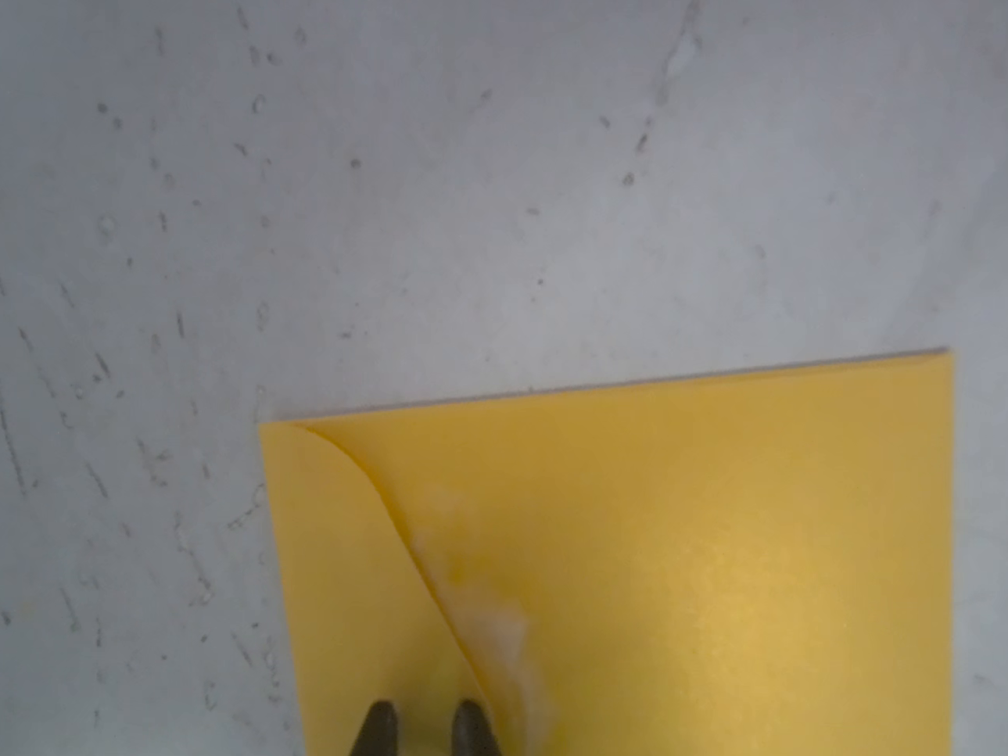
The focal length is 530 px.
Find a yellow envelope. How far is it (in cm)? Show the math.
Location: (658, 563)
Edge pixels: (289, 632), (949, 632)
Span in pixels = 949 - 289 = 660 px
Physical span ≈ 11.1 cm
Depth = focal length * physical span / span in pixels = 530 * 11.1 / 660 = 8.9 cm
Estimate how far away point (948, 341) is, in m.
0.079
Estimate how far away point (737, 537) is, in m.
0.086
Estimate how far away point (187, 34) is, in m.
0.089
